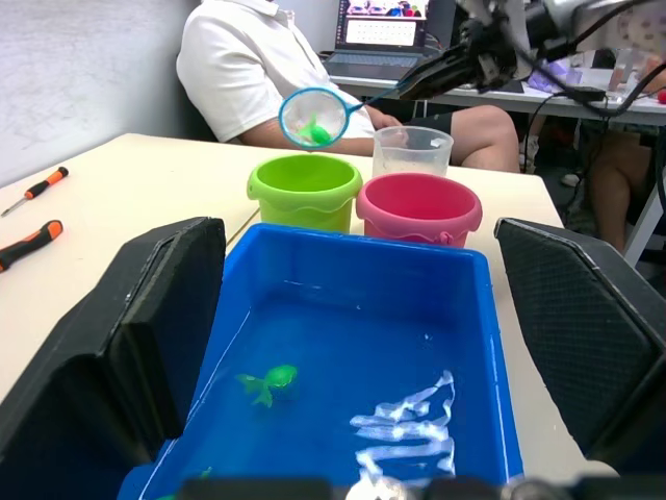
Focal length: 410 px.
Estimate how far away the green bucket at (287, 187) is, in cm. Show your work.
Actual size ≈ 10.2 cm
Edges: (248, 182), (354, 197)
Size in the image = sqrt((354 - 248)^2 + (197 - 182)^2) = 107 px
Depth = focal length * actual size / size in the image = 410 * 10.2 / 107 = 39.1 cm
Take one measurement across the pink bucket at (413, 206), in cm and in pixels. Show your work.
Actual size ≈ 11.0 cm
Edges: (357, 200), (482, 214)
Size in the image = sqrt((482 - 357)^2 + (214 - 200)^2) = 126 px
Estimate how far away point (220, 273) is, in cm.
9.4
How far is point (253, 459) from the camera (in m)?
0.233
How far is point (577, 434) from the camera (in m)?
0.069
